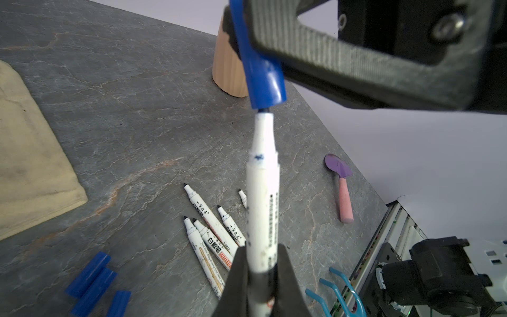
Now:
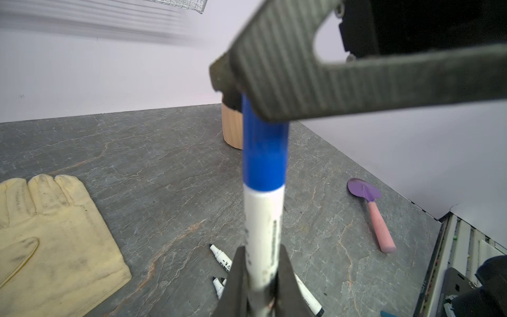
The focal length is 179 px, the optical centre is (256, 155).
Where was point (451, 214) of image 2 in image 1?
[396, 202]
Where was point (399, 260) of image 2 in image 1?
[352, 230]
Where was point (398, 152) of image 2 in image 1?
[375, 139]
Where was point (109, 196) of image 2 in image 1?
[60, 102]
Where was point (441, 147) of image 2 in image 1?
[412, 145]
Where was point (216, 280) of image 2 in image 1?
[187, 219]
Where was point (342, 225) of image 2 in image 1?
[313, 192]
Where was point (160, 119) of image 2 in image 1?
[136, 28]
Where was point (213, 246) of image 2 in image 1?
[188, 187]
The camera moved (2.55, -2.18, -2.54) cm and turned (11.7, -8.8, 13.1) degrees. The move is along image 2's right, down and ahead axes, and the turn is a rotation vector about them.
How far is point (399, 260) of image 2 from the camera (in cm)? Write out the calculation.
Match in image 1: (352, 230)
Lens distortion: small, but non-square pixels can throw off triangulation
Depth by eye ≈ 34.6 cm
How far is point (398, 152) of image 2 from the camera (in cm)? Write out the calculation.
Match in image 1: (375, 139)
Lens distortion: small
Corrected for the turn = (375, 139) rotated by (-11.7, 8.8, -13.1) degrees = (414, 143)
Disparity in x = 414 - 398 = 16 px
Pixels from centre = 414 - 256 = 158 px
Depth = (focal length · move right - pixels from centre · move ahead) / disparity = (179 · 2.55 - 158 · (-2.54)) / 16 = (456.45 - (-401.32)) / 16 = 857.77 / 16 = 53.6 cm
